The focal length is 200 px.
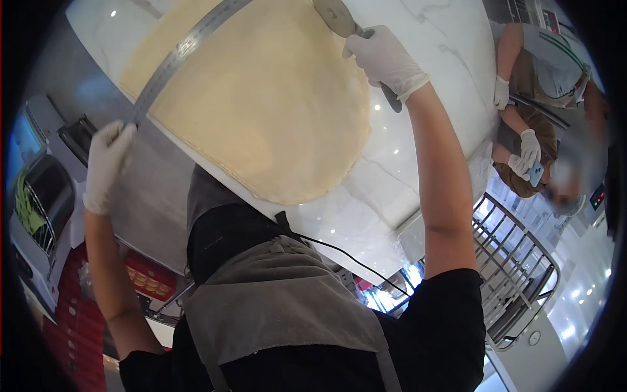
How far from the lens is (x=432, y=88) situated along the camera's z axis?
0.18m

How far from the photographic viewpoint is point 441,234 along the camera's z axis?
9.61 inches

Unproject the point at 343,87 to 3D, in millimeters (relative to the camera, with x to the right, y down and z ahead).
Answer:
(50, -182, 312)

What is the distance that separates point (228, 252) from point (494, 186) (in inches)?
102.17

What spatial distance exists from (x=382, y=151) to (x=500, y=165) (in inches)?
30.62

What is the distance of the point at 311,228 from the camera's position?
0.49 m

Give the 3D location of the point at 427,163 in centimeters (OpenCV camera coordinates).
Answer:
(15.6, -3.9, 24.2)

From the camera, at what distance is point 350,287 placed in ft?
7.31

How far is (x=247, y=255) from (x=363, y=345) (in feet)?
0.83

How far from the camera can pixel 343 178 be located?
16.76 inches

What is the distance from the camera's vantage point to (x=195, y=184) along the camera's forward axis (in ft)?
1.66

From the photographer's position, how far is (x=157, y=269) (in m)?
1.29

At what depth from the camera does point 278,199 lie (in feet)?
1.30

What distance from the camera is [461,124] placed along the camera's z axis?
48.3 cm

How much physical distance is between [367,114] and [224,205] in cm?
37.4

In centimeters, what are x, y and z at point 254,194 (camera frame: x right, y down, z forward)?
(-11.5, 0.5, 37.4)

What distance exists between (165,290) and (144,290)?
243mm

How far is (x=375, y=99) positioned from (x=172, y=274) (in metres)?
2.08
